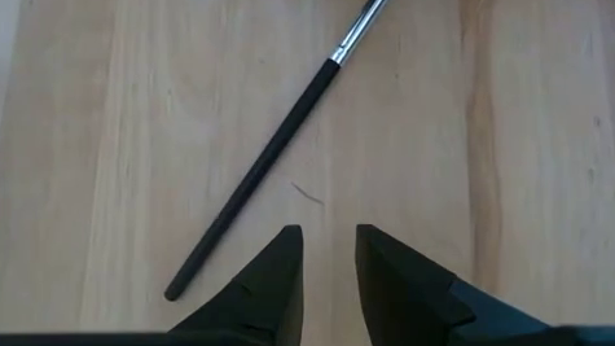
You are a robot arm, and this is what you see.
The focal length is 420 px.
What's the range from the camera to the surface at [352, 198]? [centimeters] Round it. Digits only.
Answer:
15
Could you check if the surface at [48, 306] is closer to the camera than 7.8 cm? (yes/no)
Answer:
no
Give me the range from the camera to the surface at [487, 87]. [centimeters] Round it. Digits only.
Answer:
16
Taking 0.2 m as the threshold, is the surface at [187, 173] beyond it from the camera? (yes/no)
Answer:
no
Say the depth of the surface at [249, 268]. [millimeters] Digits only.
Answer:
79
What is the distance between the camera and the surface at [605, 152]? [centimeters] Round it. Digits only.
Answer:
15
